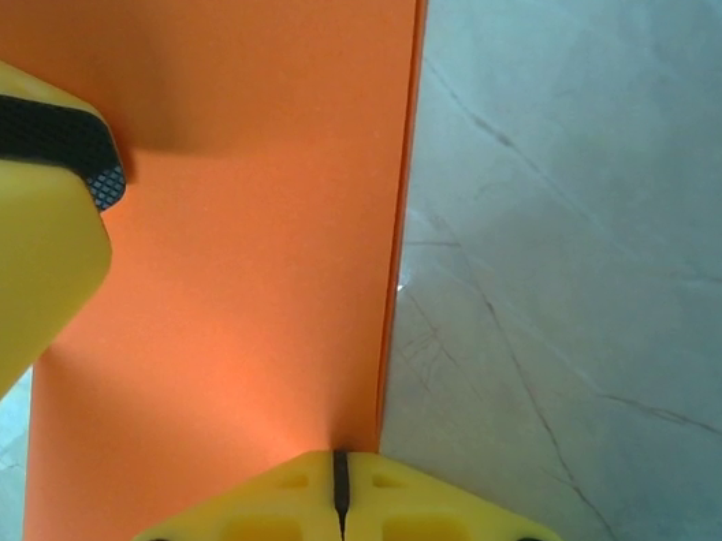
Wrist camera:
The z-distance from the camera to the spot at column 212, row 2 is 6.7 cm.
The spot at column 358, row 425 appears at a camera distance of 8.4 cm.
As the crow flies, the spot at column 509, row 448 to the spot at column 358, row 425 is 2.3 cm.
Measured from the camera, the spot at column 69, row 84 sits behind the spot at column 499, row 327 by 2.1 cm.
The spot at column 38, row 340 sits 6.2 cm from the camera.
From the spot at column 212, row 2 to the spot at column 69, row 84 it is 3.7 cm.
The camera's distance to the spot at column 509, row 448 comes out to 7.3 cm.
